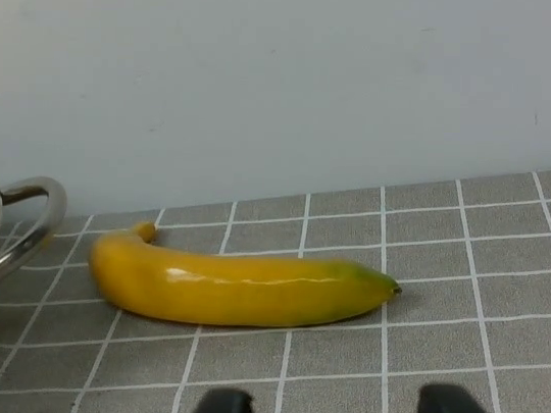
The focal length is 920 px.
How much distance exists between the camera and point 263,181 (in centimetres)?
61.2

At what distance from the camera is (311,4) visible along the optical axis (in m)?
0.56

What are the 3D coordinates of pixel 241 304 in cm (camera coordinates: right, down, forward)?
(-1.7, 4.9, 46.0)

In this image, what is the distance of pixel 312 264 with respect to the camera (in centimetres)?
46.3

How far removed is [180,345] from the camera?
0.47 metres

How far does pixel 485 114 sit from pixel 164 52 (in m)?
0.20

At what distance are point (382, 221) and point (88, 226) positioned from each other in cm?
19.9

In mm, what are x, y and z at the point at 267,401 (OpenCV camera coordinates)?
(-3, 87, 410)

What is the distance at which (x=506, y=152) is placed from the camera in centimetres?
59.4

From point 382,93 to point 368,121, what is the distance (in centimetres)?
2.1

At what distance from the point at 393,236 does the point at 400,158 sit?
95mm

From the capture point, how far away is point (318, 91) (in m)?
0.58

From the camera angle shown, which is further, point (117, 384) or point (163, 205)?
point (163, 205)

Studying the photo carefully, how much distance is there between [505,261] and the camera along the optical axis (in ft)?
1.54

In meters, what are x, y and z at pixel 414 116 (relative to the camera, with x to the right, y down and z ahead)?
(0.089, -0.058, 0.590)

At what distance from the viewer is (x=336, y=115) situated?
591mm

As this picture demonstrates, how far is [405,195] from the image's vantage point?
563 mm

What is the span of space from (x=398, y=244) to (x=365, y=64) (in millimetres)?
126

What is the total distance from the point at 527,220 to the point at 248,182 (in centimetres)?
19.2
